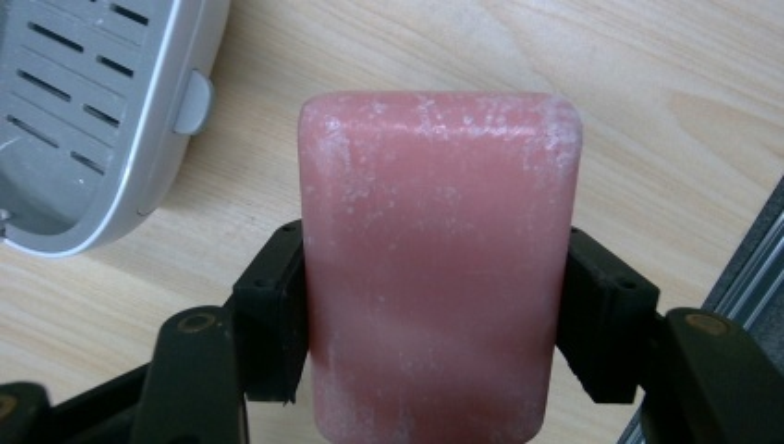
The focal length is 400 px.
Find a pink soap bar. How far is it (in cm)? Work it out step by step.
Position in the image: (439, 171)
Endpoints: (306, 268), (563, 268)
Size in pixels = 563 - 306 = 257 px
Actual size ≈ 4.9 cm
Depth = focal length * actual size / size in pixels = 400 * 4.9 / 257 = 7.6 cm
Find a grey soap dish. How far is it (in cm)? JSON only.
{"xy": [108, 60], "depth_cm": 13.3}
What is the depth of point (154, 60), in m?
0.11
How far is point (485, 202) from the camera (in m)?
0.07
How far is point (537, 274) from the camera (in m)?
0.07
